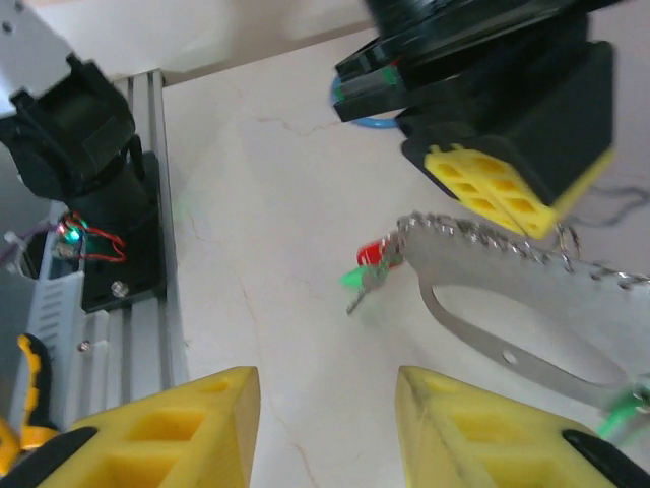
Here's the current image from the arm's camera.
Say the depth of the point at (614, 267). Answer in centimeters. About 29.2 centimetres
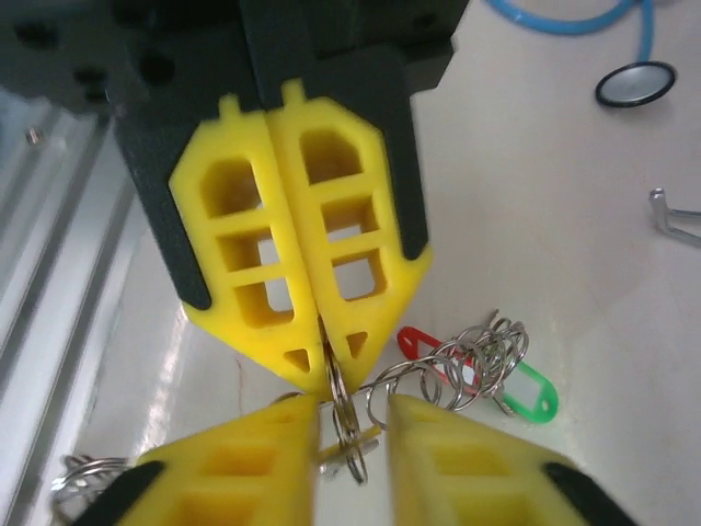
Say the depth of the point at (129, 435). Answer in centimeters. About 19.0 centimetres
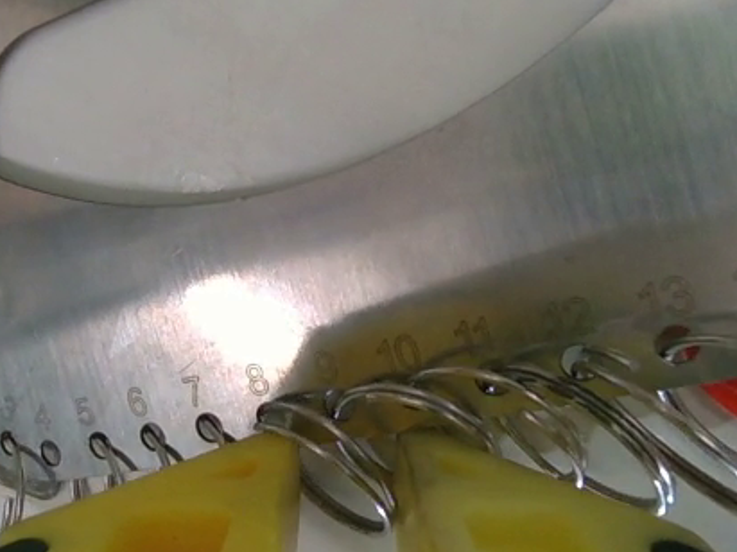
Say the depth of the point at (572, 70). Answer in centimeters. About 7.5 centimetres
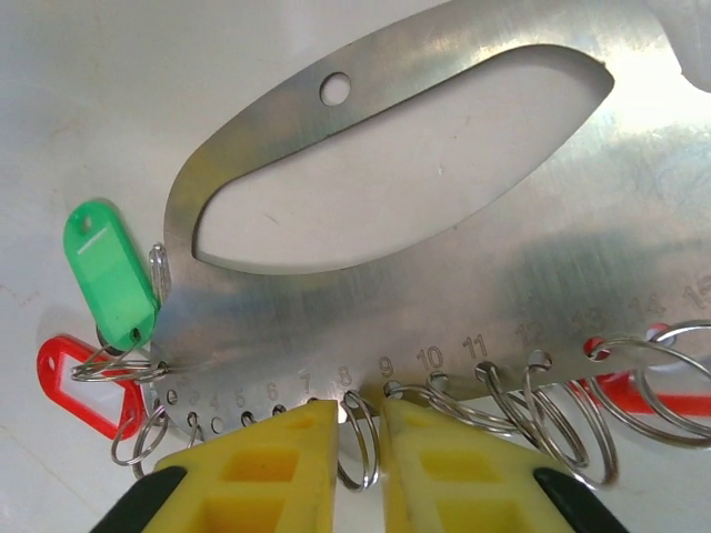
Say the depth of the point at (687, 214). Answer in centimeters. About 8.0 centimetres
